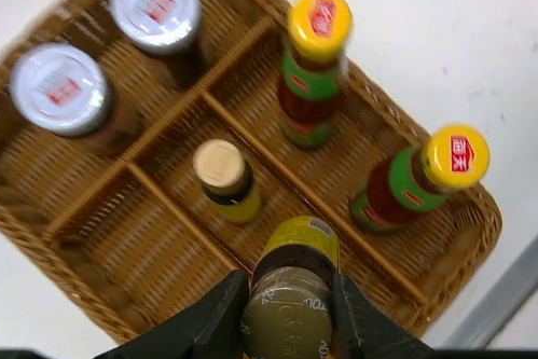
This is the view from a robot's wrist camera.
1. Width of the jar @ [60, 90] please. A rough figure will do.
6 cm
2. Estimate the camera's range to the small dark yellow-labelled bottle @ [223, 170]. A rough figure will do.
24 cm
